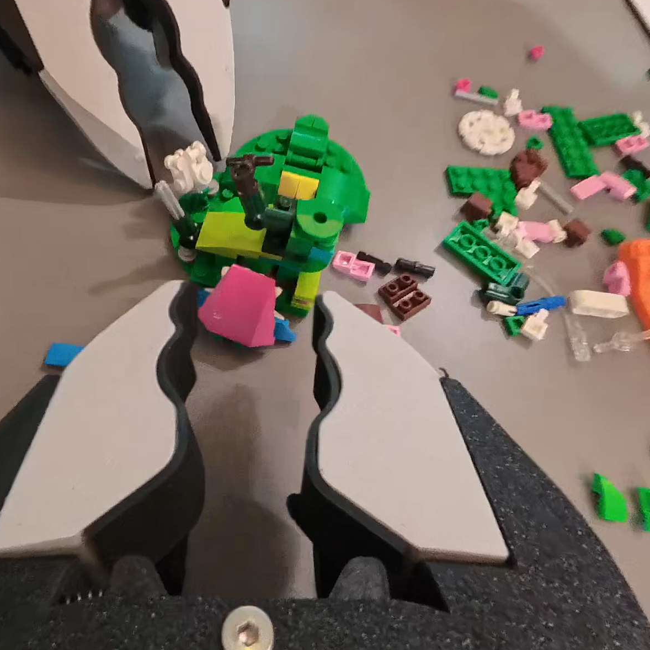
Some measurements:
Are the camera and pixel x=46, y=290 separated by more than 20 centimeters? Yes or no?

No.

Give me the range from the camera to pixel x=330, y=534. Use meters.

0.073

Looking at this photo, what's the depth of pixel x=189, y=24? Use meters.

0.165

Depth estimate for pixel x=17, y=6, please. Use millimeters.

137

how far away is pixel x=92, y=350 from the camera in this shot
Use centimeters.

9.2

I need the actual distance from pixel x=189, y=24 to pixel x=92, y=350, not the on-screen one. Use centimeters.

14.2

